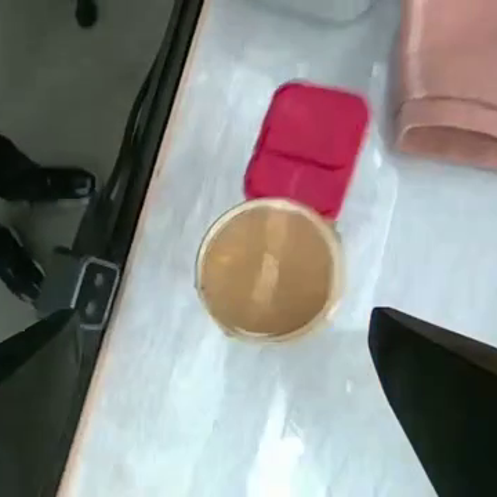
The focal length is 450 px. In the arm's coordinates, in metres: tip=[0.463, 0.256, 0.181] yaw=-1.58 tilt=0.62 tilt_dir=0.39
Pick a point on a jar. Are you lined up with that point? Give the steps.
Jar: pixel (269, 269)
Where the gripper would land if lowered vertically: (263, 334)
Offset right in the image: about 0.004 m
Offset up in the image: about 0.026 m
Image right, in the arm's axes = (cos(yaw), sin(yaw)) = (cos(-1.58), sin(-1.58)) = (-0.009, -1.000)
Image up, in the arm's axes = (-sin(yaw), cos(yaw)) = (1.000, -0.009)
Move = offset right * image right + offset up * image up = 0.004 * (-0.009, -1.000) + 0.026 * (1.000, -0.009) = (0.026, -0.004) m
New position = tip + move = (0.463, 0.256) + (0.026, -0.004) = (0.489, 0.252) m
Distance to move = sqrt(0.026^2 + (-0.004)^2) = 0.026 m
Lined up (within 0.02 m)? 0.026 >= 0.02, so no
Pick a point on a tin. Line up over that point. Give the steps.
Tin: pixel (307, 131)
Where the gripper would land if lowered vertically: (263, 334)
Offset right in the image: about 0.021 m
Offset up in the image: about 0.096 m
Image right, in the arm's axes = (cos(yaw), sin(yaw)) = (cos(-1.58), sin(-1.58)) = (-0.009, -1.000)
Image up, in the arm's axes = (-sin(yaw), cos(yaw)) = (1.000, -0.009)
Move = offset right * image right + offset up * image up = 0.021 * (-0.009, -1.000) + 0.096 * (1.000, -0.009) = (0.096, -0.022) m
New position = tip + move = (0.463, 0.256) + (0.096, -0.022) = (0.559, 0.234) m
Distance to move = sqrt(0.096^2 + (-0.022)^2) = 0.098 m
Lined up before the move (within 0.02 m)? 0.098 >= 0.02, so no
